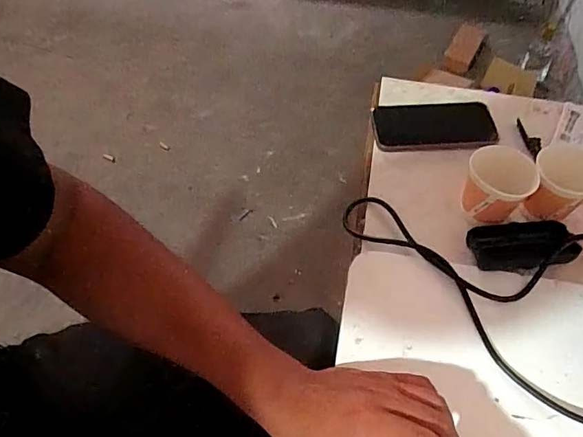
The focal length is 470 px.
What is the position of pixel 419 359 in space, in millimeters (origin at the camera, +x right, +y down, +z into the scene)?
(117, 129, 428)

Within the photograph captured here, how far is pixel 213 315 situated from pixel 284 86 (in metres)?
1.373

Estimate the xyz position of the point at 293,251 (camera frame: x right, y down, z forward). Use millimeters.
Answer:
(6, 92, 1340)

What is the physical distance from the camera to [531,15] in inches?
74.29

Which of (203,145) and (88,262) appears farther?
(203,145)

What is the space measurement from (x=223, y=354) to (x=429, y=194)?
0.299 meters

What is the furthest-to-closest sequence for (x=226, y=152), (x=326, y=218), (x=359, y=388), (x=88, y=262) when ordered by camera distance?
(x=226, y=152), (x=326, y=218), (x=88, y=262), (x=359, y=388)

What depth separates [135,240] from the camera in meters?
0.415

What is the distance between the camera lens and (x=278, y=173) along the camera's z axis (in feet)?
4.746

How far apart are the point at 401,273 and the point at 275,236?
891 millimetres

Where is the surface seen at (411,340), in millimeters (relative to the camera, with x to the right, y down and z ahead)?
(112, 114, 436)

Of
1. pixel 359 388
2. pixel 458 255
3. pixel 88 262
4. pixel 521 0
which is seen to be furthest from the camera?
pixel 521 0

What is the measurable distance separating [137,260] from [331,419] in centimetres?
20.5

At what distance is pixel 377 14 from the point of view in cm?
187.6

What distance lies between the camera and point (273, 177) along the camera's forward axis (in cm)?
142.6

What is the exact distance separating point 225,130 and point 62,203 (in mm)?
1191

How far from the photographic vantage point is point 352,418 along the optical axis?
32.9 cm

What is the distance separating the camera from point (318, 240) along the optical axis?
1.313 meters

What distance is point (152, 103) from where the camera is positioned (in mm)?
1589

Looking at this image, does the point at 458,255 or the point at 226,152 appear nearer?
the point at 458,255

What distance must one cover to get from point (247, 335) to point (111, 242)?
13.8cm

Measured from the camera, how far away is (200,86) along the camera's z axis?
164.1 cm

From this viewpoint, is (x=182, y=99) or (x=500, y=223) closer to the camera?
(x=500, y=223)
